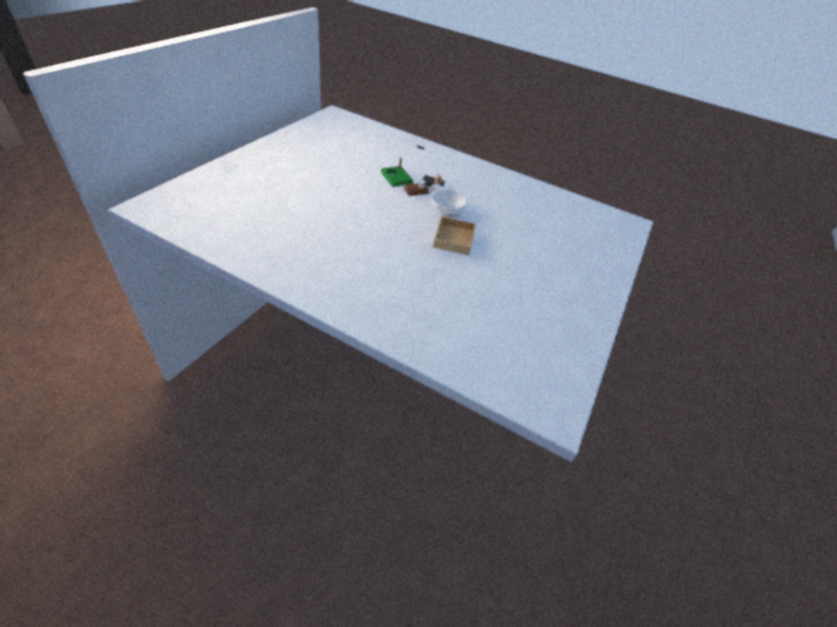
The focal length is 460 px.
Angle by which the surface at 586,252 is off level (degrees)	0
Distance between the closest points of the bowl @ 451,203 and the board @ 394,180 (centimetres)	10
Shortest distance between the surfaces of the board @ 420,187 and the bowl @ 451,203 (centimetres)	4
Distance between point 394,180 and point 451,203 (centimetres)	18
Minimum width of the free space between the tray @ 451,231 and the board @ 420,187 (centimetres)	14
